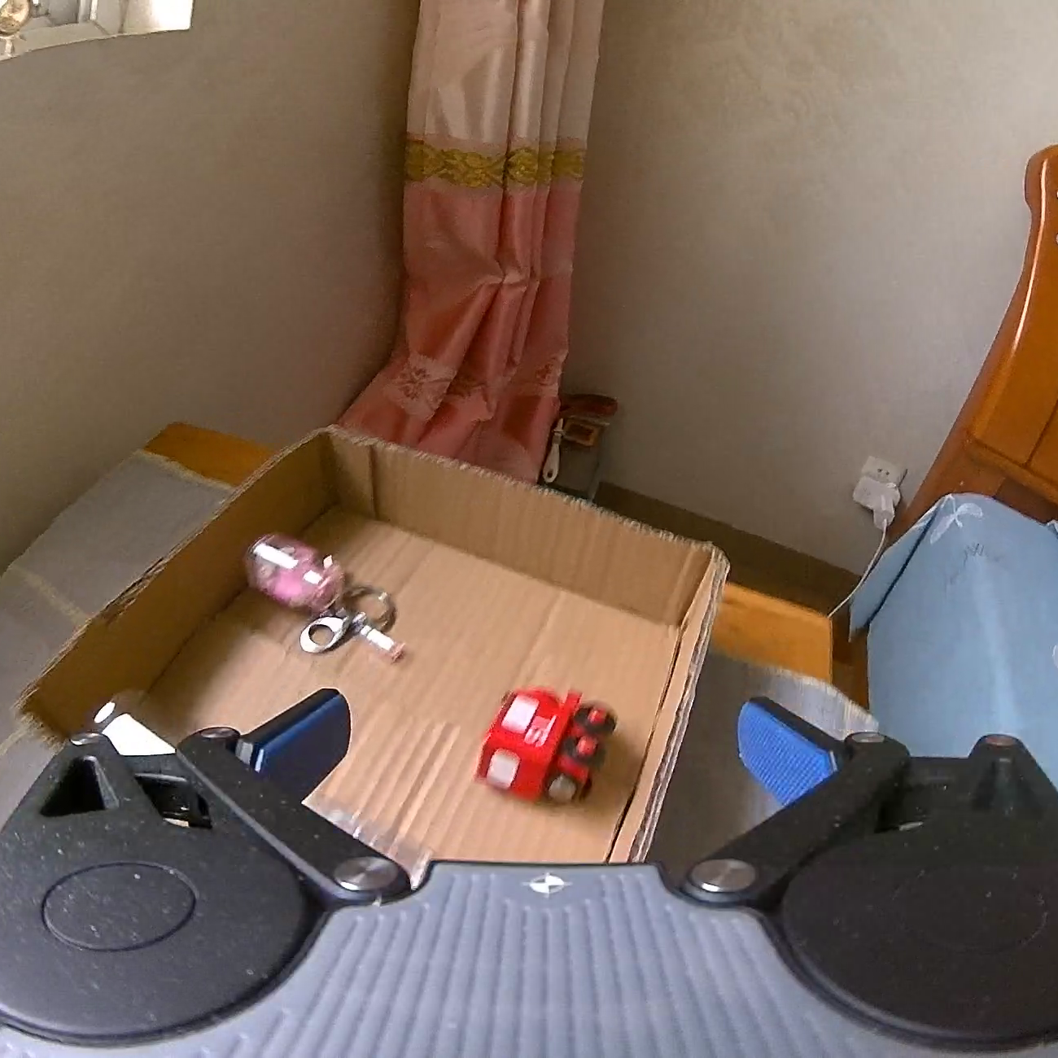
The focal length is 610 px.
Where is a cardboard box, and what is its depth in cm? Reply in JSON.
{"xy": [515, 585], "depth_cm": 36.3}
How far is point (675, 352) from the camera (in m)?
1.043
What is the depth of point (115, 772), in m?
0.067
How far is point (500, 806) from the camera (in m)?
0.257
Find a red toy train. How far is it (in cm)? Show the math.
Location: (542, 747)
Endpoints: (494, 722), (598, 764)
Apparent size = √((598 - 494)² + (764 - 722)²) = 112 px
True size ≈ 4.8 cm
Distance = focal length · true size / apparent size = 610 · 4.8 / 112 = 26.1 cm
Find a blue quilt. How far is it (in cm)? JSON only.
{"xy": [976, 611], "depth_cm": 61.7}
